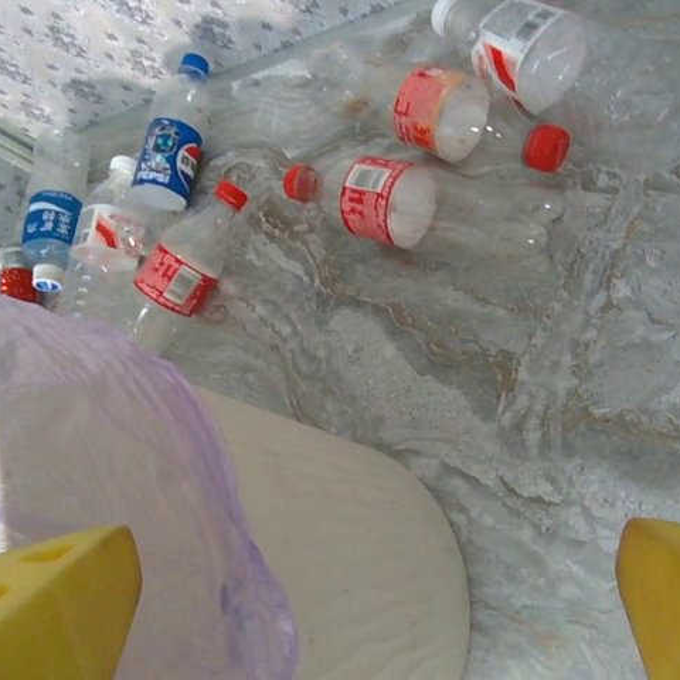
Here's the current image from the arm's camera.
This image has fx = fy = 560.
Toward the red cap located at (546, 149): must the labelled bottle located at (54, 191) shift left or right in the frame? Right.
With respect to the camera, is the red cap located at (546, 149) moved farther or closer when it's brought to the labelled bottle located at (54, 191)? Farther.
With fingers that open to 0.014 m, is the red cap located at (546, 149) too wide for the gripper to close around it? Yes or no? Yes.
